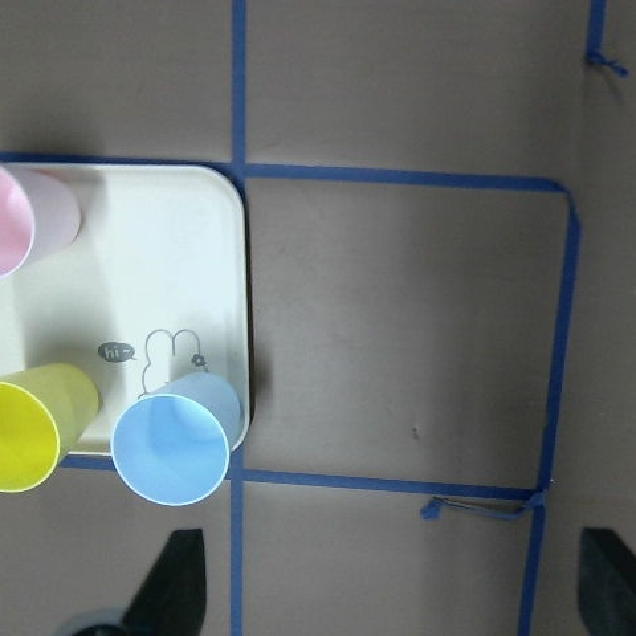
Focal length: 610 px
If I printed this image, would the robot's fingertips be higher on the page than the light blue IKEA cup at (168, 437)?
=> No.
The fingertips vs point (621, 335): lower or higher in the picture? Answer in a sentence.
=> In the picture, the fingertips appear lower than point (621, 335).
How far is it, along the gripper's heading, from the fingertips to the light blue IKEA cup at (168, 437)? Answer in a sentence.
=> Along where the gripper points, the separation between its tips and the light blue IKEA cup at (168, 437) is 29.0 cm.
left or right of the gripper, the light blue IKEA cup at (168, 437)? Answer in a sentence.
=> In this image, the light blue IKEA cup at (168, 437) sits on the gripper's left.
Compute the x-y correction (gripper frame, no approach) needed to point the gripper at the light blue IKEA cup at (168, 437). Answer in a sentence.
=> The alignment correction needed for the light blue IKEA cup at (168, 437) in the tool frame is 14.9 cm left and 6.3 cm down.
